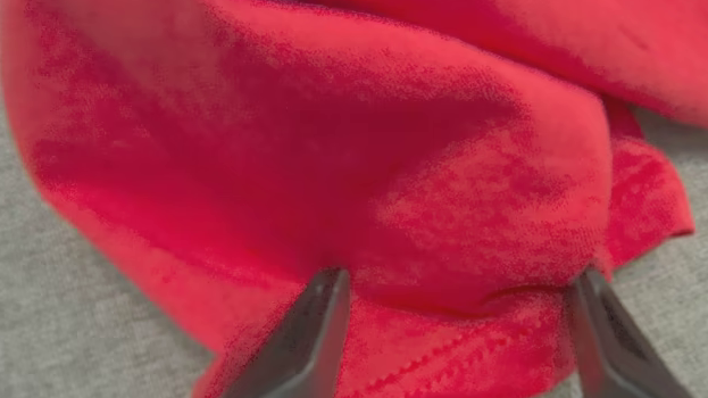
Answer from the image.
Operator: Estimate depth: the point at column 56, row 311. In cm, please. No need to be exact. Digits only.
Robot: 10
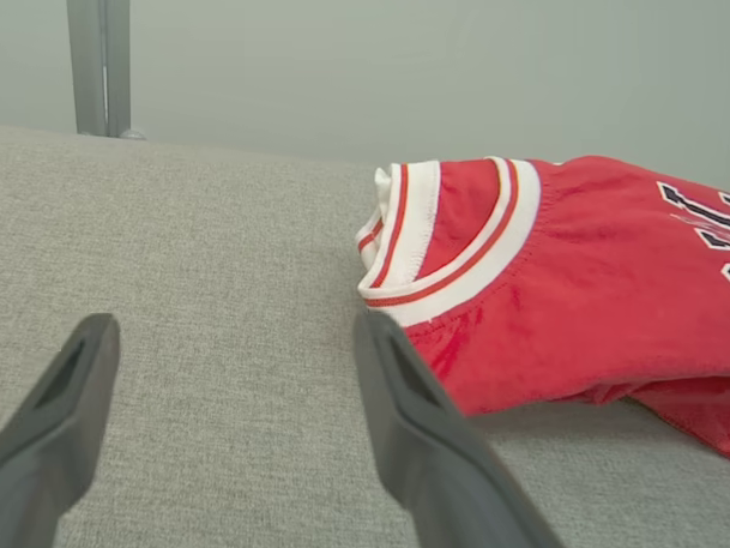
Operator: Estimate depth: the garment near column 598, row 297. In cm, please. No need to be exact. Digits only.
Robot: 27
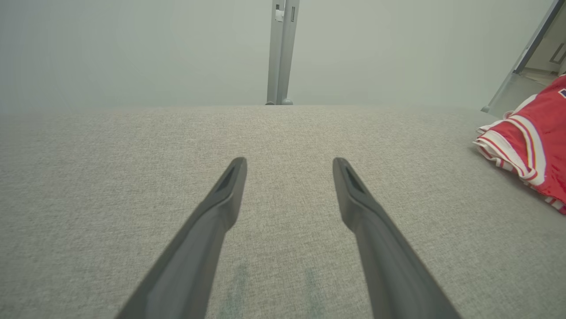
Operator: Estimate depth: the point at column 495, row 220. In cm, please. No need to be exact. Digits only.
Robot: 20
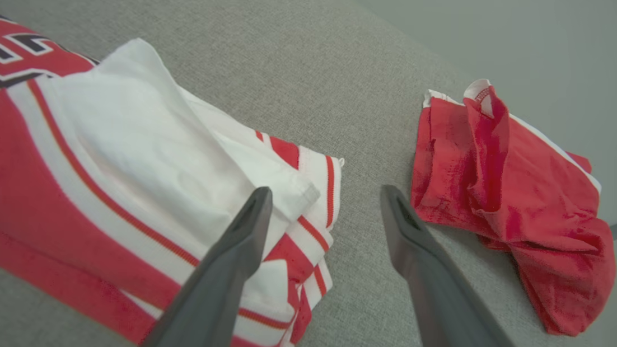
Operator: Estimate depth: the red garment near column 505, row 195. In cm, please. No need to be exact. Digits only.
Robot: 17
